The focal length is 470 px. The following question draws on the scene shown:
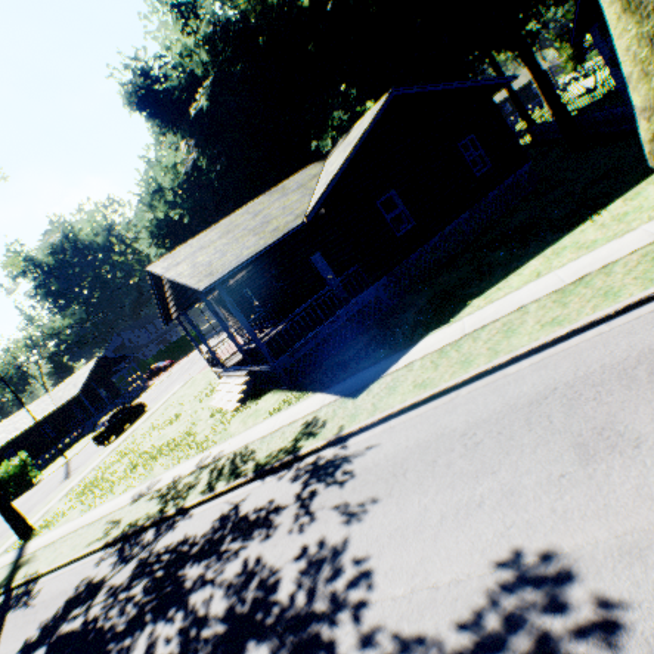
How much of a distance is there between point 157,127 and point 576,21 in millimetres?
26312

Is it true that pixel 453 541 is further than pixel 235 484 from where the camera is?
No

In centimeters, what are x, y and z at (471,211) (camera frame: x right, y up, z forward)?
(591, 481, 2035)

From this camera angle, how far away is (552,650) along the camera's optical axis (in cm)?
405

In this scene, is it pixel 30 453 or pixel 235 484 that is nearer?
pixel 235 484

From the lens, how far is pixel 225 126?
30639mm

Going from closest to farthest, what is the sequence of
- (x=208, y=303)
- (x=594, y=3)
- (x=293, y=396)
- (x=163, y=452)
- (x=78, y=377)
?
(x=293, y=396)
(x=208, y=303)
(x=163, y=452)
(x=594, y=3)
(x=78, y=377)

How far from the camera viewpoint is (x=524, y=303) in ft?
34.8

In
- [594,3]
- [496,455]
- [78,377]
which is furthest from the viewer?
[78,377]

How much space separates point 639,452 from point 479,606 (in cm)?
239

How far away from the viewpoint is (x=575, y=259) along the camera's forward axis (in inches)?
439

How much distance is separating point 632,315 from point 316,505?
19.7 feet

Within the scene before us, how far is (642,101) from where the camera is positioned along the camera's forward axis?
42.2ft

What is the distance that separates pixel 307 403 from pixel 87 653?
290 inches

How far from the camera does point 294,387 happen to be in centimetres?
1612

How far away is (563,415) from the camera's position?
666 centimetres

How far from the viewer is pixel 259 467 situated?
1117cm

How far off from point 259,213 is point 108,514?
12582 mm

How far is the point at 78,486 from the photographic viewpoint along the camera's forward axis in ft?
80.0

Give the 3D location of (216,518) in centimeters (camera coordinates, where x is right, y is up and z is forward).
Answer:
(-249, -424, 1026)

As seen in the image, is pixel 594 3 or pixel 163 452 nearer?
pixel 163 452

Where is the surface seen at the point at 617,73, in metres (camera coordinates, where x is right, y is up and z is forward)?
(15.15, 13.40, 26.39)

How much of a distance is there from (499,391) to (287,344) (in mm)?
11068
